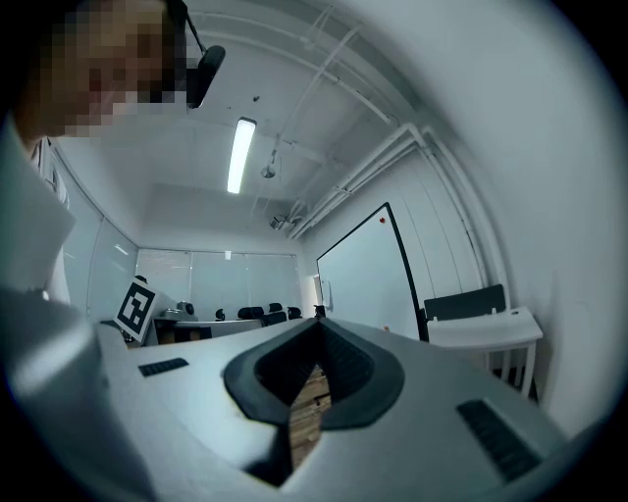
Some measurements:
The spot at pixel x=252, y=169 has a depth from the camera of 2.567 meters.
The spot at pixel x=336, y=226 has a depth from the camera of 2.918 meters.
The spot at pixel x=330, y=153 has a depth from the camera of 2.362 meters.
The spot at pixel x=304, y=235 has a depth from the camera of 4.109 meters.
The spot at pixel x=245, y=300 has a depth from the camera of 2.782 meters.
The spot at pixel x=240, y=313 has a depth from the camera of 2.153 meters.
